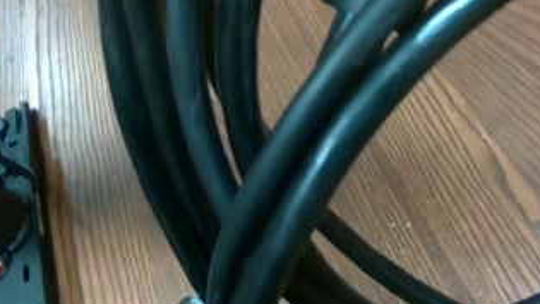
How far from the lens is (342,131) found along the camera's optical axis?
72 millimetres

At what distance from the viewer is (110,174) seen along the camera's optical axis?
521 mm

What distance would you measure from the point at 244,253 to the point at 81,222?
459 mm

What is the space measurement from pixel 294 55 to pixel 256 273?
45.3cm

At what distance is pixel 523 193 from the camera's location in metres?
0.392

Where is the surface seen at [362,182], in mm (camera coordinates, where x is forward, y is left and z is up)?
(434, -71, -23)

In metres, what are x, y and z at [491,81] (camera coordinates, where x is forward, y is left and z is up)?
(0.440, -0.172, 0.055)

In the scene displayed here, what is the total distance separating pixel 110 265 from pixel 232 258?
1.381 feet

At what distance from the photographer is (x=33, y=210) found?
49.4 cm

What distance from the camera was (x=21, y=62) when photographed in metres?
0.652

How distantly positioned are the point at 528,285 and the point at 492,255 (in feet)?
0.092

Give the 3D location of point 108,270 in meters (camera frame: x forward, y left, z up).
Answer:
(0.469, 0.137, -0.100)

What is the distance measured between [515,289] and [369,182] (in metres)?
0.122

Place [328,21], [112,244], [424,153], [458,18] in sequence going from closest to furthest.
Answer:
[458,18]
[424,153]
[112,244]
[328,21]

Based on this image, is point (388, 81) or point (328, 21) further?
point (328, 21)

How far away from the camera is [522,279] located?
36.6cm

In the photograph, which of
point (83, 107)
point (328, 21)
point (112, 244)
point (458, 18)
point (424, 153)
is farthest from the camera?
point (83, 107)

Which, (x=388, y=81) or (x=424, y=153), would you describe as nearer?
(x=388, y=81)

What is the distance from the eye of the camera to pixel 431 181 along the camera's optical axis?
16.41 inches

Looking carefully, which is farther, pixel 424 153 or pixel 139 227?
pixel 139 227

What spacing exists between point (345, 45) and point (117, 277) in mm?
433

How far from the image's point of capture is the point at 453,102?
1.451ft

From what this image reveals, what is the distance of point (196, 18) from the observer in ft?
0.267
